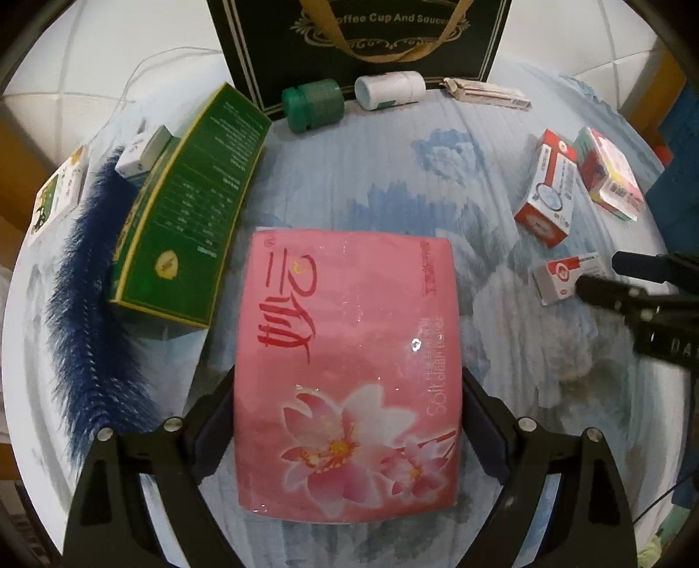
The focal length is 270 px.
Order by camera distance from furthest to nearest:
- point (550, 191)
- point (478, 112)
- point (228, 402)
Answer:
point (478, 112)
point (550, 191)
point (228, 402)

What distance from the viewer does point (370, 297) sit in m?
0.096

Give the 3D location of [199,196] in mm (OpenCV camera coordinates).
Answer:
(-77, -52, 119)

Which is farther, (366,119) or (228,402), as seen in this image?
(366,119)

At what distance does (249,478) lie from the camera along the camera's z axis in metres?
0.073

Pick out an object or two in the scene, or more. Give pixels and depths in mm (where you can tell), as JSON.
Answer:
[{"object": "small white box", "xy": [144, 150], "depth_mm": 121}, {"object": "green carton", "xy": [188, 209], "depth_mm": 113}, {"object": "black gift bag", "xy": [358, 39]}, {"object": "pink tissue pack", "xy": [347, 372], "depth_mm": 87}, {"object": "blue feather", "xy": [94, 306]}, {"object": "blue flowered cloth", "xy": [371, 184], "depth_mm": 171}]

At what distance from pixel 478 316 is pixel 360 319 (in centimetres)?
8.7

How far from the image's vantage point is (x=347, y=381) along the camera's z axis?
0.283 ft

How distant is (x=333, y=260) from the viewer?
10.0 cm

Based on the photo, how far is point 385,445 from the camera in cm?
8.0

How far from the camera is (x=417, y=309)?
3.74 inches

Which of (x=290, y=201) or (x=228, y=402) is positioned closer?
(x=228, y=402)

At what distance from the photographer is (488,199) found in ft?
0.549

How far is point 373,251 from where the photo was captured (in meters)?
0.101

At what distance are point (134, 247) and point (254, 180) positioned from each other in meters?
0.110

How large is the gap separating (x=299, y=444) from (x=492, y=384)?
0.363 feet

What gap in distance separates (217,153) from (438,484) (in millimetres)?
191

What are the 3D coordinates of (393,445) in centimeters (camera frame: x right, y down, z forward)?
(1.5, 5.1, 8.0)
